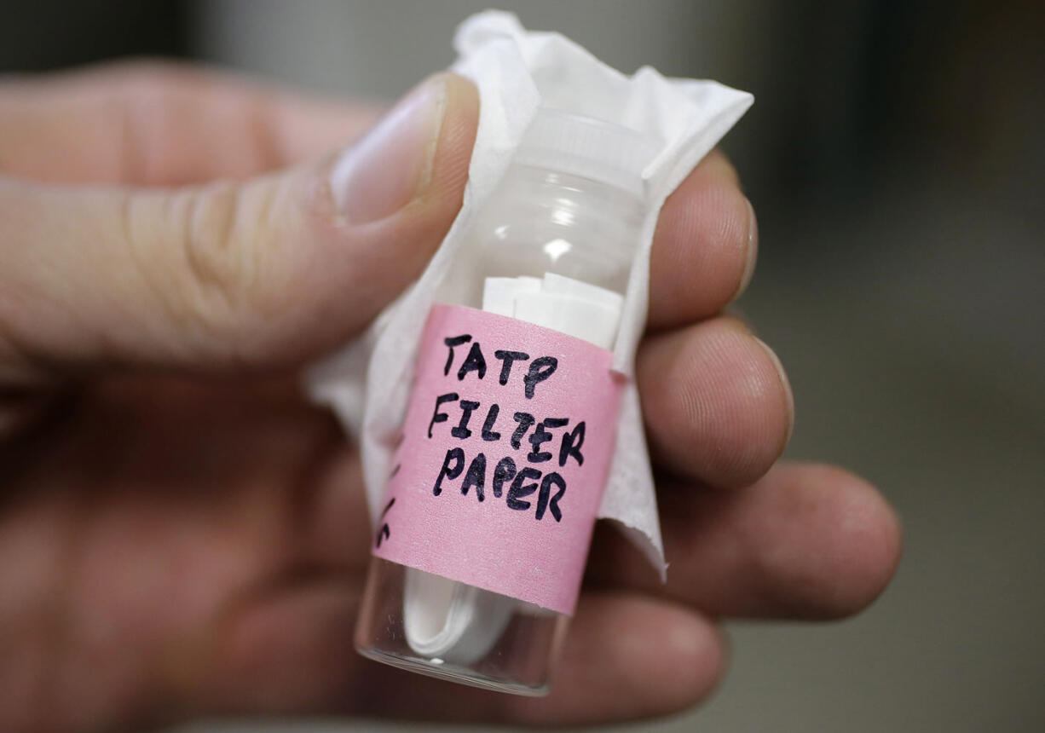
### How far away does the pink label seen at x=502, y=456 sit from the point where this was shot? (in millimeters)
~93 mm.

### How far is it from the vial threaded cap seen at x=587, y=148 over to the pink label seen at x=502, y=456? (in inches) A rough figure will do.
~1 in.

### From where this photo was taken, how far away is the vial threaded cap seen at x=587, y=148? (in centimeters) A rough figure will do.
~10 cm.

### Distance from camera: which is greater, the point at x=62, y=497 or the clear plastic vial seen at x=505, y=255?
The point at x=62, y=497.

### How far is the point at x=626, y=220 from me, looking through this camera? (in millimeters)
~100 mm.

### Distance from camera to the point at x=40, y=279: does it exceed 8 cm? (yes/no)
Yes.

